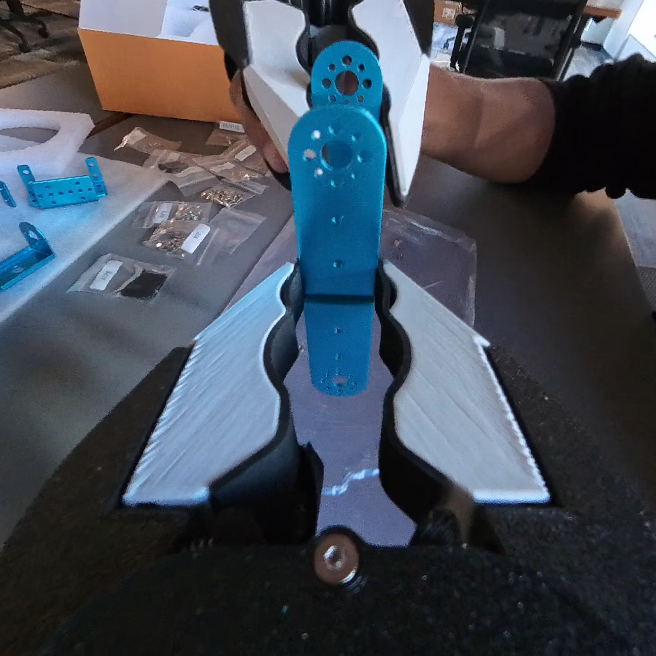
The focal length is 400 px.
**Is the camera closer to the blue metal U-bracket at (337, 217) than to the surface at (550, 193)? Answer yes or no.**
yes

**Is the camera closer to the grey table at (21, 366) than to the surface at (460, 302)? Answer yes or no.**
yes

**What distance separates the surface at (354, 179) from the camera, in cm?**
Estimated at 10.3 cm.

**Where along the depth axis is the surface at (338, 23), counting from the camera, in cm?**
Looks like 17.9 cm.

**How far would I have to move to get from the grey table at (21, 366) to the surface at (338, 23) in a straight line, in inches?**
Best guess: 10.1 in.

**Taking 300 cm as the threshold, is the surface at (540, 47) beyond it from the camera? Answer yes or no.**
no

